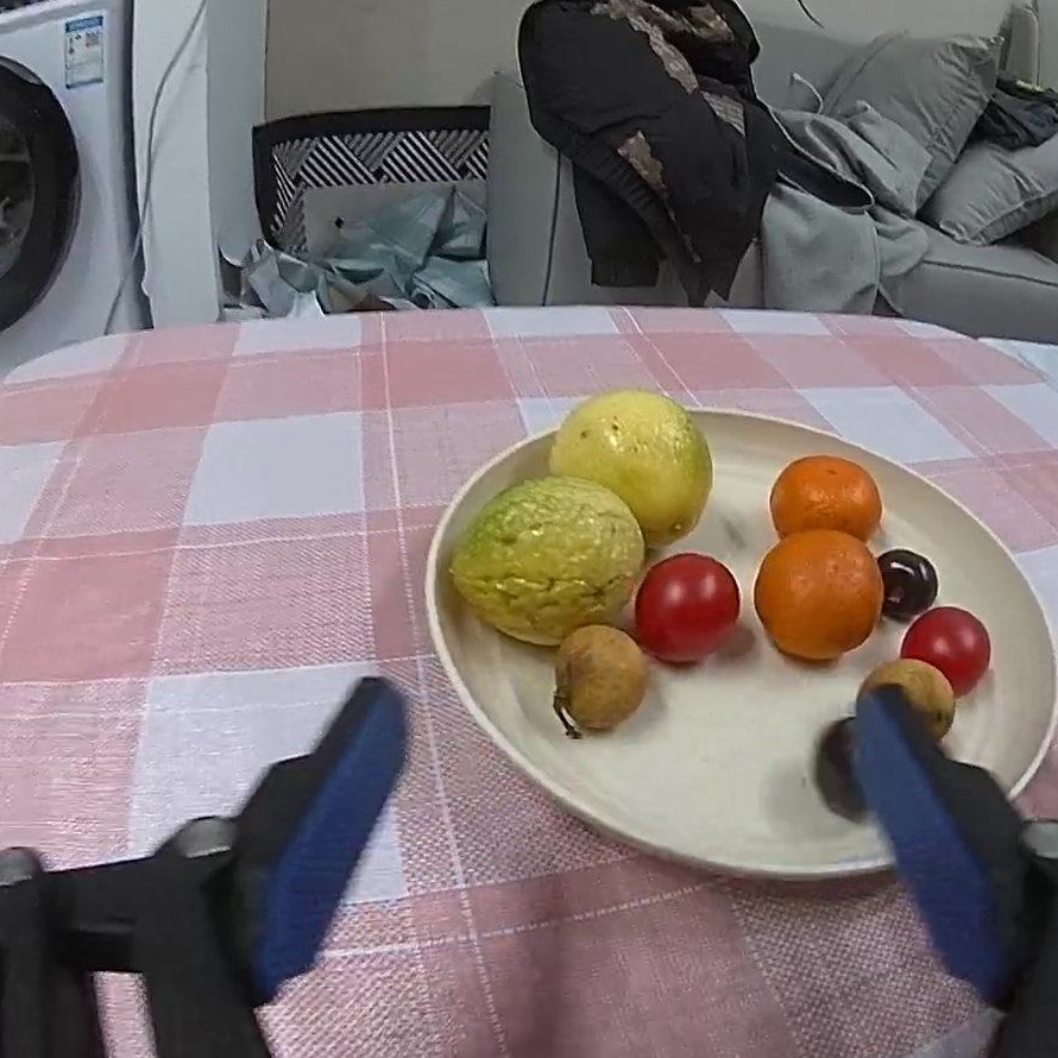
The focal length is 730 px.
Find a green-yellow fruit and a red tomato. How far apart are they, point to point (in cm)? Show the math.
Green-yellow fruit: pixel (547, 559), depth: about 19.1 cm
Red tomato: pixel (687, 605), depth: about 20.2 cm
Difference across the image: about 4.0 cm
Depth difference = 20.2 - 19.1 = 1.1 cm
Straight-line distance = sqrt(difference across the image^2 + depth difference^2) = sqrt(4.0^2 + 1.1^2) = 4.1 cm
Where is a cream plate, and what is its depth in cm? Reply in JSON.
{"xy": [732, 826], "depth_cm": 17.1}
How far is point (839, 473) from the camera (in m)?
0.255
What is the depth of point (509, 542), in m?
0.192
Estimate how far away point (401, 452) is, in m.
0.298
